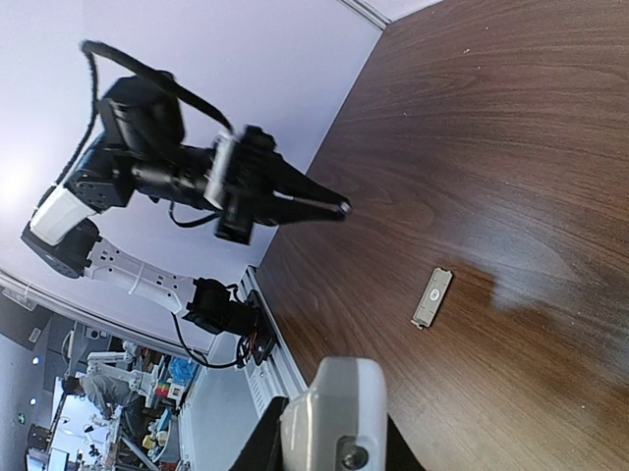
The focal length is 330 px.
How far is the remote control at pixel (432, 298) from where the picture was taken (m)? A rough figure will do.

Roughly 0.31 m

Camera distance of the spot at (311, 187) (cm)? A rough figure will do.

Roughly 28 cm

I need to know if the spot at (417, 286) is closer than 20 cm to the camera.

Nope

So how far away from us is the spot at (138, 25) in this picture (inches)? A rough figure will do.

Roughly 22 in

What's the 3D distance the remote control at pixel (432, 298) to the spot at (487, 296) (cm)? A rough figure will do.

Roughly 6 cm

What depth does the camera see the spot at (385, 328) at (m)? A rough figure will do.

Roughly 0.35 m

